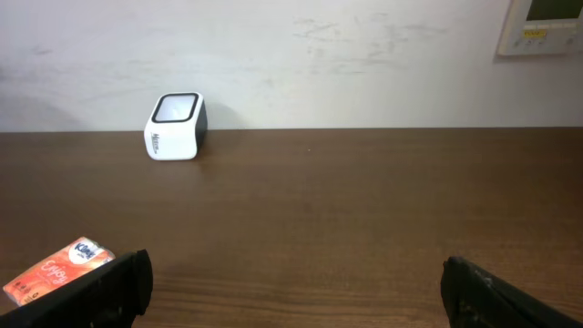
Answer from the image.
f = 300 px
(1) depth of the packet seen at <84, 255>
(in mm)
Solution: 306
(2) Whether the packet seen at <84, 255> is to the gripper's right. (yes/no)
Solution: No.
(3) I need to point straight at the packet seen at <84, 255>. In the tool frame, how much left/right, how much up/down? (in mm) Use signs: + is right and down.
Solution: [-215, 144]
